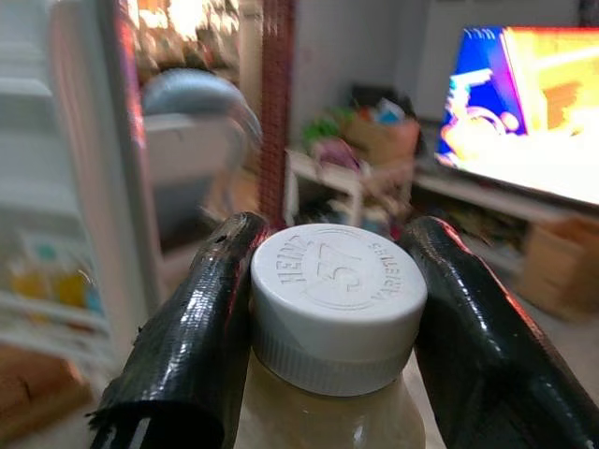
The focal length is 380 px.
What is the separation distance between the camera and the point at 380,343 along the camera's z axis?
0.218 feet

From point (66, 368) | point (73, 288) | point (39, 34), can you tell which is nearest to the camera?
point (39, 34)

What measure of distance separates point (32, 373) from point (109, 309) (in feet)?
1.374

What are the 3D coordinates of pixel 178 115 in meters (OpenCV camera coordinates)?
(-0.283, -0.248, 0.874)

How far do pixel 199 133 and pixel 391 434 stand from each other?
899 millimetres

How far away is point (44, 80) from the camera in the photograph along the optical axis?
541 mm

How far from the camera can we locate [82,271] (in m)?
0.739

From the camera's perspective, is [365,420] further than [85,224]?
No

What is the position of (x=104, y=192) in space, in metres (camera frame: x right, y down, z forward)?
(-0.334, -0.051, 0.642)

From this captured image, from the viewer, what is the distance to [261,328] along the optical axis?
7.2 centimetres

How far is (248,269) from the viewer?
75 mm

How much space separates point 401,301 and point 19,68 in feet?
2.290

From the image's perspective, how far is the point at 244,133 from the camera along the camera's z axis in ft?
3.310

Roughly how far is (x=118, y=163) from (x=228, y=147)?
0.388m

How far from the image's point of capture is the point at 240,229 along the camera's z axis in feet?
0.286

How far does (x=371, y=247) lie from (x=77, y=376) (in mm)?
1167

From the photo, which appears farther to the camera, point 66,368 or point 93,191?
point 66,368

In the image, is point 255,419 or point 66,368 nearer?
point 255,419

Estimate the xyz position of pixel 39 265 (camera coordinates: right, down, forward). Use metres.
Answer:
(-0.538, 0.089, 0.776)

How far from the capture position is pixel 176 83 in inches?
34.15

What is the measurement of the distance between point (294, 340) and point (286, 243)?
2.3 cm

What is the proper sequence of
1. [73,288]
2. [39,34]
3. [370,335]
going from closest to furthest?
[370,335]
[39,34]
[73,288]

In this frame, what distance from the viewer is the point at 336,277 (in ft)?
0.243
